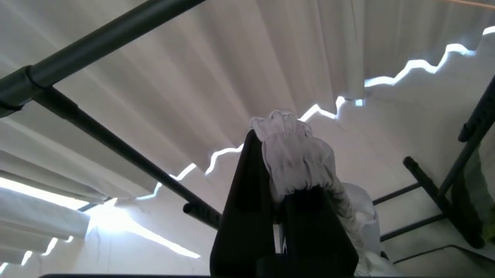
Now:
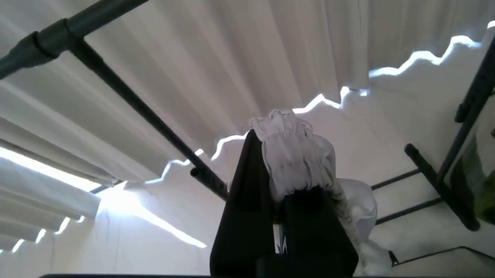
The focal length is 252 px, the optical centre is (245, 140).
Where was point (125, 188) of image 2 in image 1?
[116, 204]
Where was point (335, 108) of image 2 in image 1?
[331, 119]
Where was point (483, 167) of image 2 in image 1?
[488, 188]
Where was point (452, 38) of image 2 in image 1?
[447, 46]
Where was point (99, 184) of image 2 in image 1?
[87, 202]
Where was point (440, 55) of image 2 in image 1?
[436, 64]
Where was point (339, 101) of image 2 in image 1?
[334, 112]
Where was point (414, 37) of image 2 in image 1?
[410, 45]
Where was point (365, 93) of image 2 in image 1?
[361, 103]
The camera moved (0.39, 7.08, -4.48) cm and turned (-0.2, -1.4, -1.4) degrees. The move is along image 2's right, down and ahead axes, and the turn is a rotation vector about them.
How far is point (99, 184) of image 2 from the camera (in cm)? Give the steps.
Same point in image 1: (87, 202)
Lens distortion: small
With the camera's turn undone = (87, 202) rotated by (0.2, 1.4, 1.4) degrees = (94, 196)
Parallax in y = 196 − 184 = 12 px
Pixels from centre = 196 − 140 = 56 px
Depth = (focal length × move down − pixels from centre × move ahead) / parallax = (252 × 7.08 − 56 × (-4.48)) / 12 = (1784.16 − (-250.88)) / 12 = 2035.04 / 12 = 169.6 cm
